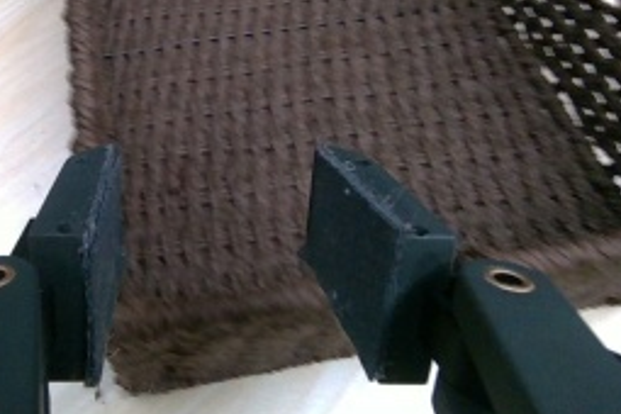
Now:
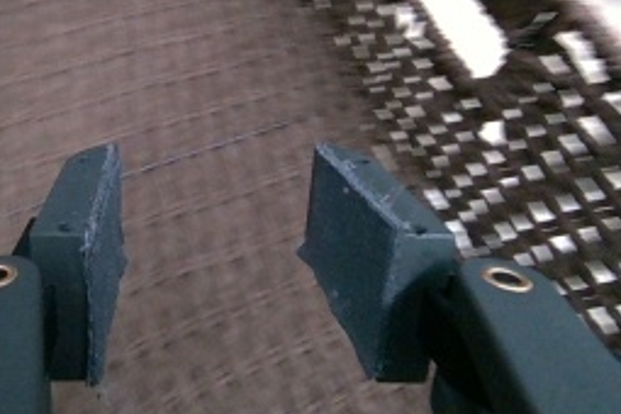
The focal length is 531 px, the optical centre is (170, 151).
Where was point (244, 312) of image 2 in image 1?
hidden
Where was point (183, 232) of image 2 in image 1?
hidden
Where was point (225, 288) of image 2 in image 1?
hidden
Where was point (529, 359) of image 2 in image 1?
on the gripper
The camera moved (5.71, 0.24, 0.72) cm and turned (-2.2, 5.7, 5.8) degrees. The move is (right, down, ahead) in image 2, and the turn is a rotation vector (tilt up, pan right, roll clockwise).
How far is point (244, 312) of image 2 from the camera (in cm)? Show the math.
In image 1: hidden, so can't triangulate
Depth ≈ 23.9 cm
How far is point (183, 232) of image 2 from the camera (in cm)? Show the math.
In image 1: hidden, so can't triangulate
Depth ≈ 25.2 cm
